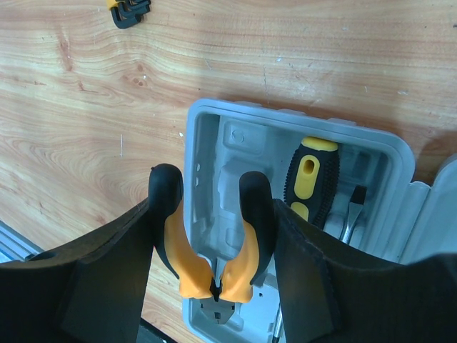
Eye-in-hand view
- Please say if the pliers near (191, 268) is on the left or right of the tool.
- left
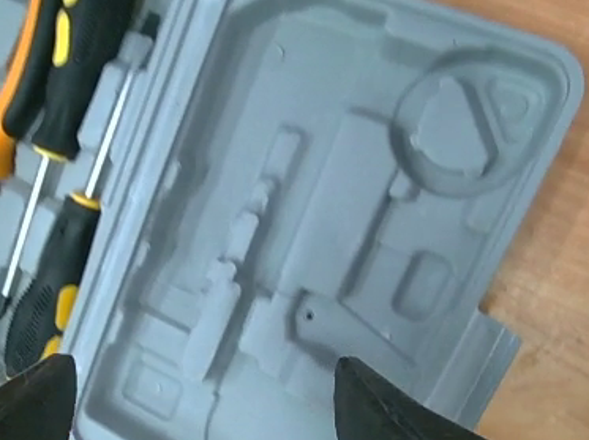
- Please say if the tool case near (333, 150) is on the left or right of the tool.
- right
